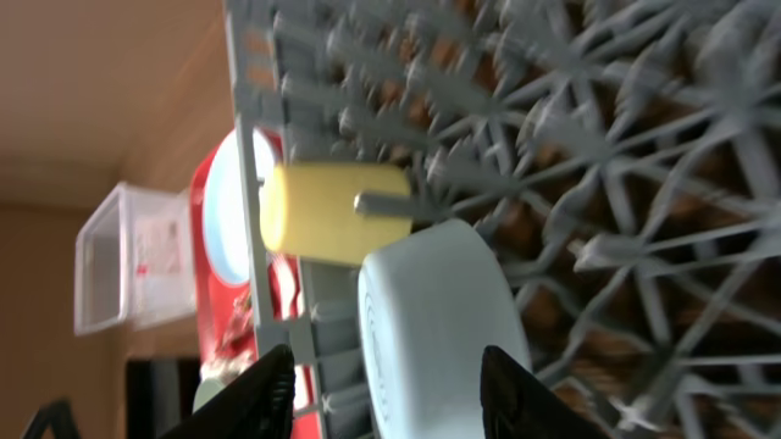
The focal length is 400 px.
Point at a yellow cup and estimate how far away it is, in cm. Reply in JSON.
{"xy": [313, 227], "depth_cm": 23.3}
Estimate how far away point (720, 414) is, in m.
0.169
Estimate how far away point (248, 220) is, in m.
0.277
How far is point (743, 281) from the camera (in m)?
0.164
